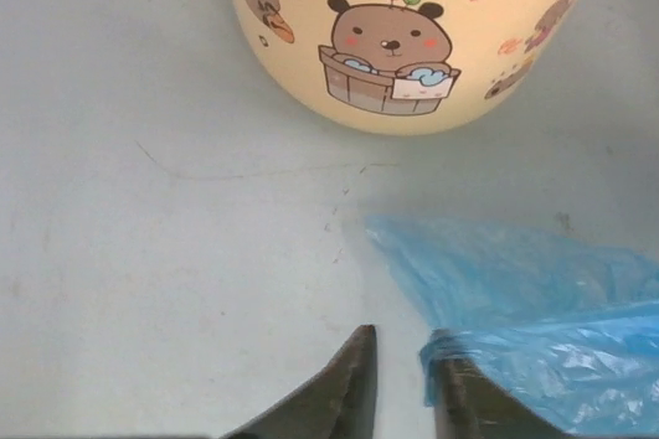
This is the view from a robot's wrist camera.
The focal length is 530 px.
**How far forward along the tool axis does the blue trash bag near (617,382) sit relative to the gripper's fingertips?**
In the pointing direction, the distance still to close between the jaws and the blue trash bag near (617,382) is 7.2 centimeters.

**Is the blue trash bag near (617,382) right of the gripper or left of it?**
In this image, the blue trash bag near (617,382) sits on the gripper's right.

